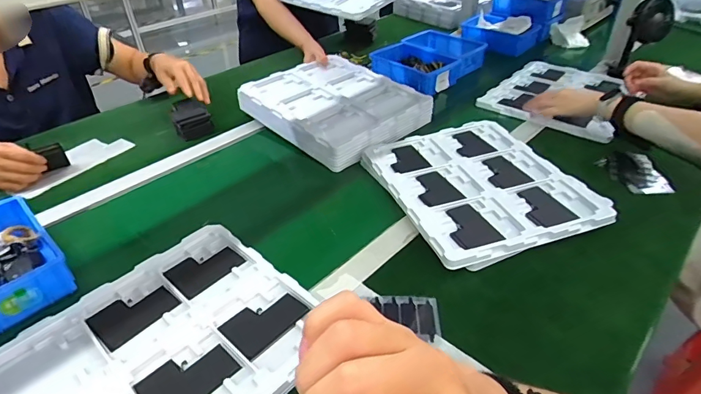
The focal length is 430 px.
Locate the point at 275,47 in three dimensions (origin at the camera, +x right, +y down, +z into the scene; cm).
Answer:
(-23.2, -46.4, 132.9)

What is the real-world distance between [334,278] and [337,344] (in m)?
0.414

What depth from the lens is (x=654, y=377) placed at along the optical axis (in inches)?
48.74

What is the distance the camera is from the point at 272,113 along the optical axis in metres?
0.866

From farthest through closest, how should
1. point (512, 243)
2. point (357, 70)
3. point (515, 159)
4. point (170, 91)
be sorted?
point (357, 70)
point (170, 91)
point (515, 159)
point (512, 243)

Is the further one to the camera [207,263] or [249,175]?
[249,175]

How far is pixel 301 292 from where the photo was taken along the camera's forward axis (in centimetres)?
53.7

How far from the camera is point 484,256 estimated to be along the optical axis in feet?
1.882

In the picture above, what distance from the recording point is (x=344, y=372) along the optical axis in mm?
158

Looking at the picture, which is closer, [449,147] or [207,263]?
[207,263]

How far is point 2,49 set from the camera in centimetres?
88.7

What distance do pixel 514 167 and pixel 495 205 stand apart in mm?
134

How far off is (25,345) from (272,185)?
592mm

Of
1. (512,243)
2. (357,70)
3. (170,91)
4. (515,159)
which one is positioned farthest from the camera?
(357,70)

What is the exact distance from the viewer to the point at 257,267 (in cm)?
57.6

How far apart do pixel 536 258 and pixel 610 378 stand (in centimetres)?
16.6

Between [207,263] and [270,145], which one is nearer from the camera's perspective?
[207,263]

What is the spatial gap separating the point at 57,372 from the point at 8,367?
62 mm

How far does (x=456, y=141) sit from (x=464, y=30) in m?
0.622

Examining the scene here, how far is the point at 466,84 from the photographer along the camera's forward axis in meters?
1.107

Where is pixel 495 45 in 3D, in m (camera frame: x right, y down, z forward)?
(0.425, -0.444, 1.257)

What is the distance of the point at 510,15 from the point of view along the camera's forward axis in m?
1.293

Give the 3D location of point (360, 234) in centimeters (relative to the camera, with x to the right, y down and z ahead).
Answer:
(2.3, 8.3, 96.1)
